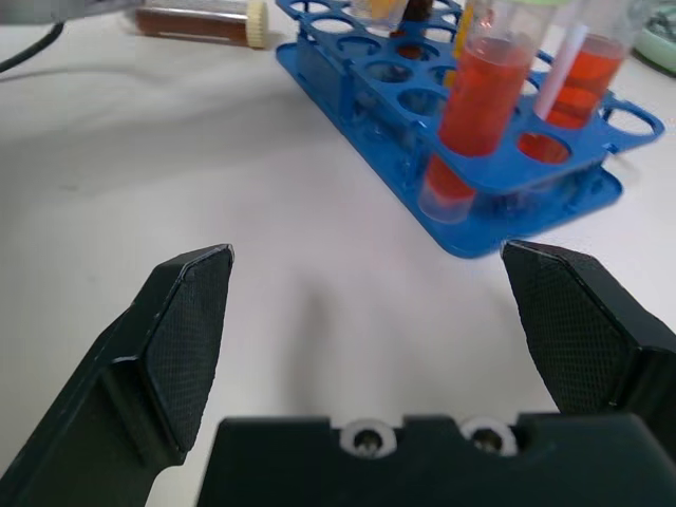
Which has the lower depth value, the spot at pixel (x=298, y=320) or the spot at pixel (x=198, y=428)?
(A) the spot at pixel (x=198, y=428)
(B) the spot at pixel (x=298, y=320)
(A)

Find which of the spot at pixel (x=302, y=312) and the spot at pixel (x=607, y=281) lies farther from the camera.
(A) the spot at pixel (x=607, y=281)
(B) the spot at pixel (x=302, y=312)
(B)

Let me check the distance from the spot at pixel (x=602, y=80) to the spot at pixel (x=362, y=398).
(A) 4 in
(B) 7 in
(B)

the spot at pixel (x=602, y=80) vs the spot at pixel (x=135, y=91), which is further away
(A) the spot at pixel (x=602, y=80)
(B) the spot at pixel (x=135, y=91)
(B)

